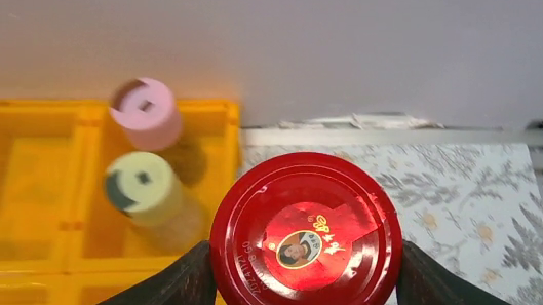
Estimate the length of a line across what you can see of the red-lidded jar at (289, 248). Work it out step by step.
Actual size: about 6.3 cm
Endpoints: (210, 248), (401, 248)
Apparent size = 401 - 210 = 191 px
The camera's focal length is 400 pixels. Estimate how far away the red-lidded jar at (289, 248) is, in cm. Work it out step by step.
Distance = focal length * actual size / apparent size = 400 * 6.3 / 191 = 13.2 cm
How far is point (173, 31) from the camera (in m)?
0.328
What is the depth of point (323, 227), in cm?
13.4
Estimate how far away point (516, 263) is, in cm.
39.6
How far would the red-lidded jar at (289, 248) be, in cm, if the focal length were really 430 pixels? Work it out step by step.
Distance = focal length * actual size / apparent size = 430 * 6.3 / 191 = 14.2 cm
